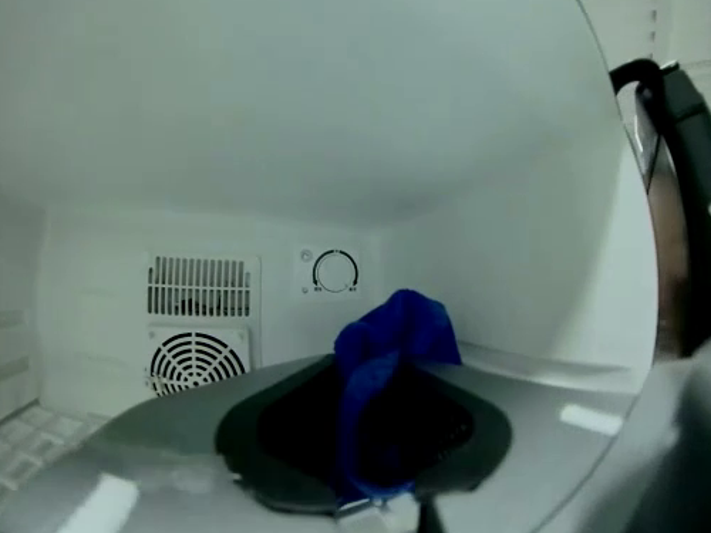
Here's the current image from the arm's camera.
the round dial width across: 4 centimetres
